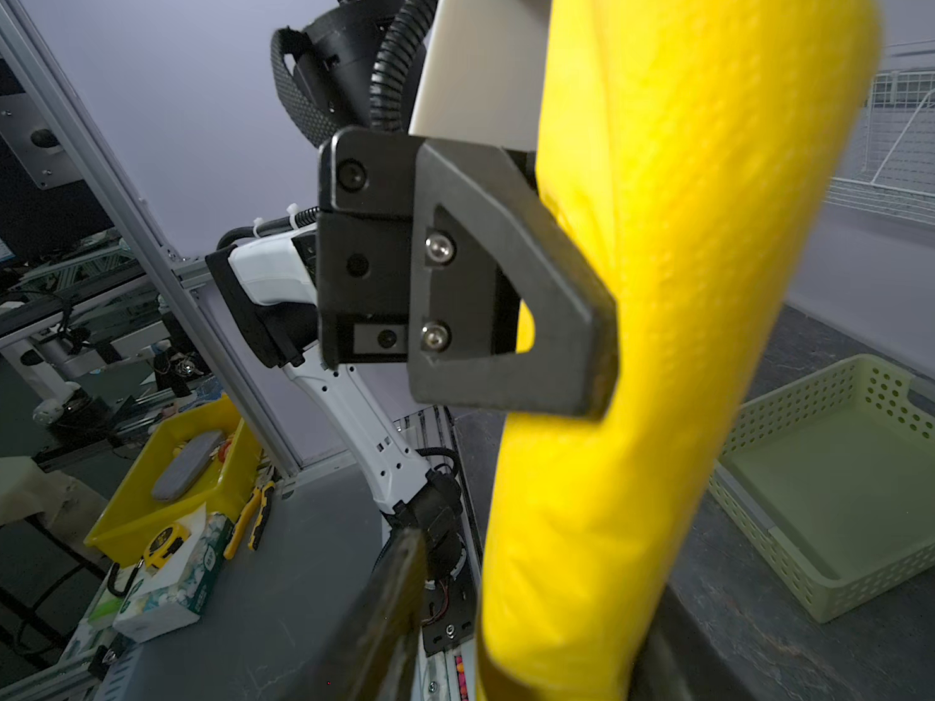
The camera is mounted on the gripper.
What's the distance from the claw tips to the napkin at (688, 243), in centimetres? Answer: about 7.8 cm
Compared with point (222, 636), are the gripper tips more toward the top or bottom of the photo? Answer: top
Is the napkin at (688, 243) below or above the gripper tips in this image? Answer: above
